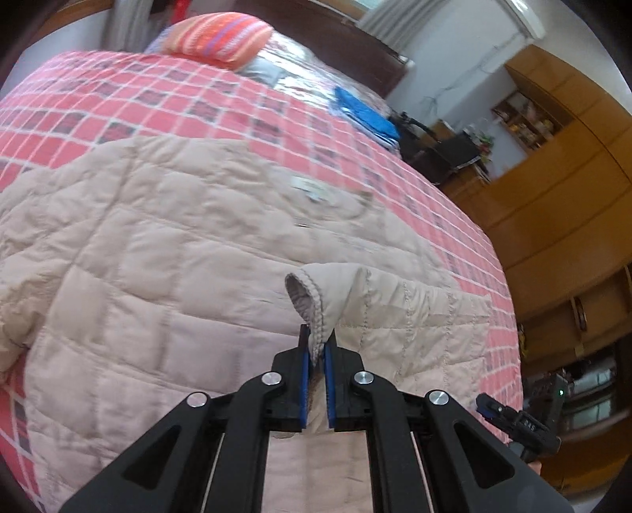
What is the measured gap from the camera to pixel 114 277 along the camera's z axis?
0.397 ft

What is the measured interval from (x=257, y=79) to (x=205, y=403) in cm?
134.8

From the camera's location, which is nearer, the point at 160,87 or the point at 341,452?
the point at 341,452

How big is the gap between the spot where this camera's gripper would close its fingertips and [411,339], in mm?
67

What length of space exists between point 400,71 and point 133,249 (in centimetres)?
260.3

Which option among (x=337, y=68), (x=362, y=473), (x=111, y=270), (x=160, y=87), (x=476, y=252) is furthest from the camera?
(x=337, y=68)

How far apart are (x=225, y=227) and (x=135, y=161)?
111mm

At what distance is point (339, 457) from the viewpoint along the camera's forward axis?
14.9 centimetres

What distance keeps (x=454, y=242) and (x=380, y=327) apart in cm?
42.1

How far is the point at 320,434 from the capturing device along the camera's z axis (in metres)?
0.15

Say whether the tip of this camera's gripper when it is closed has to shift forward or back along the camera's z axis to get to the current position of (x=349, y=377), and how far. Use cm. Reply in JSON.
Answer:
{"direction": "back", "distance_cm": 5.0}

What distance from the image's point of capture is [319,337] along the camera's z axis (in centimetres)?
10.1

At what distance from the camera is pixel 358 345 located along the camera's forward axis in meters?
0.13

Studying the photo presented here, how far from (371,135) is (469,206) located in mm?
1106

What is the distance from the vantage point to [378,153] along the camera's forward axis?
0.43m

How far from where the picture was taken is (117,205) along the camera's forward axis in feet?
0.45

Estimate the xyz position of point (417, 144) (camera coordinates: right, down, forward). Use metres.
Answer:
(0.954, -1.149, 1.906)

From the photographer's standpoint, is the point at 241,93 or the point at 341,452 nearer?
the point at 341,452

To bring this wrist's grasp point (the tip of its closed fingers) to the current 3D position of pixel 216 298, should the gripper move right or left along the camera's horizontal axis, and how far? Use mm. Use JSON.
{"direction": "left", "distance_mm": 70}

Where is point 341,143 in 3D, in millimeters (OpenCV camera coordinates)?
(45, -209, 369)

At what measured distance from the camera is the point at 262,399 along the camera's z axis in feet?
0.21

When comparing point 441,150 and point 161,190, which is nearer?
point 161,190

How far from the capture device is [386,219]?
305 millimetres

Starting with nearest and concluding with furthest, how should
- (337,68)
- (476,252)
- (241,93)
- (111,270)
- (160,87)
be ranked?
1. (111,270)
2. (160,87)
3. (241,93)
4. (476,252)
5. (337,68)

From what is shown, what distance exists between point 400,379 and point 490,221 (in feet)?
6.22

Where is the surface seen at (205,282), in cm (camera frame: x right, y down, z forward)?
(-7.8, 1.1, 16.1)

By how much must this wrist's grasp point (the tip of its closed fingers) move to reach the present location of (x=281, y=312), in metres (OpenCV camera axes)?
(-0.026, 0.000, 0.052)
